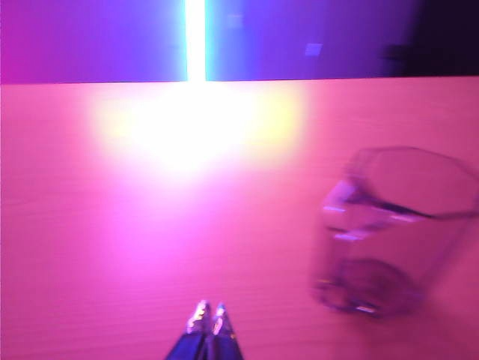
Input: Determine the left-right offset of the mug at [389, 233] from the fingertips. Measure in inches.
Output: Right 3.4 inches
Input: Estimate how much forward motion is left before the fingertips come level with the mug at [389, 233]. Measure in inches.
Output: 3.4 inches
